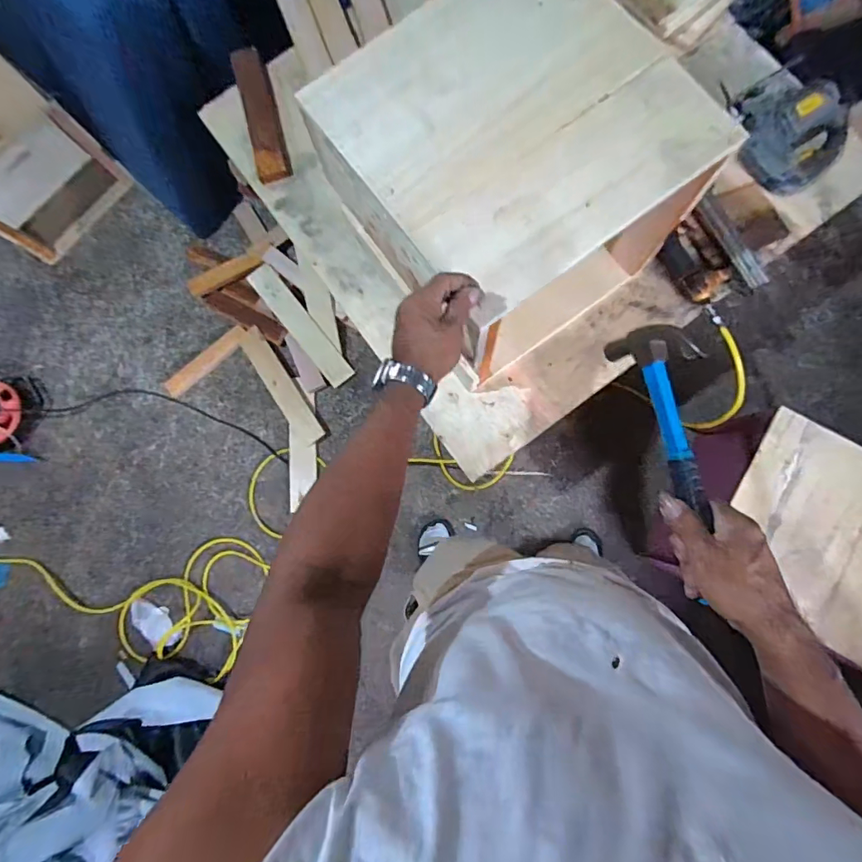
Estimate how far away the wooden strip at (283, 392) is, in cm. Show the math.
Edges: (247, 331), (316, 442)
Physical span across the view ~ 39.6 cm
Apparent span = sqrt((316 - 247)**2 + (442 - 331)**2) = 131 px
Focal length ~ 470 px
Depth = focal length * physical span / apparent span = 470 * 39.6 / 131 = 142.1 cm
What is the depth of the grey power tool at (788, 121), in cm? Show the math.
Edges: (737, 158), (848, 102)
Physical span across the view ~ 22.9 cm
Apparent span = sqrt((848 - 737)**2 + (158 - 102)**2) = 124 px
Depth = focal length * physical span / apparent span = 470 * 22.9 / 124 = 86.8 cm
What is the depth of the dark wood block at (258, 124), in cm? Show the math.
Edges: (246, 48), (277, 181)
Physical span across the view ~ 28.5 cm
Apparent span = sqrt((277 - 246)**2 + (181 - 48)**2) = 137 px
Depth = focal length * physical span / apparent span = 470 * 28.5 / 137 = 97.8 cm
